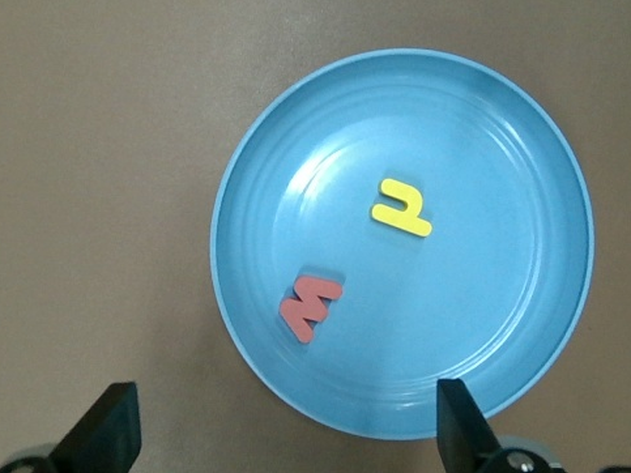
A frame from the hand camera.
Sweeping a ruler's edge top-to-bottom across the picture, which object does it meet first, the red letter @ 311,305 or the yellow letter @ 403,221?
The yellow letter
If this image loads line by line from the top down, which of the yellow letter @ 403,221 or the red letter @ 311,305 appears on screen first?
The yellow letter
